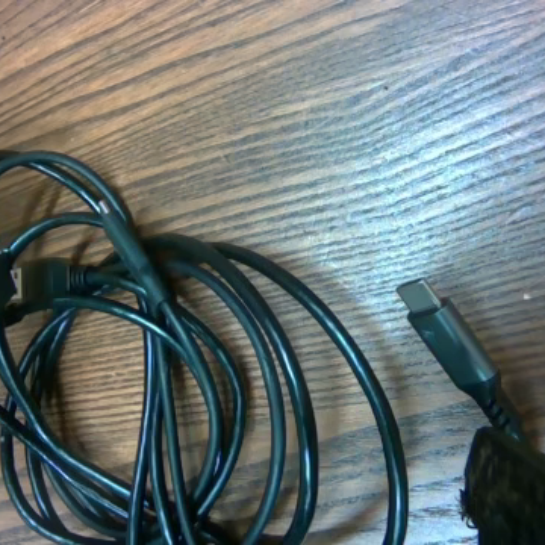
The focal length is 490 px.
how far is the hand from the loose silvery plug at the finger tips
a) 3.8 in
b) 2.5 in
b

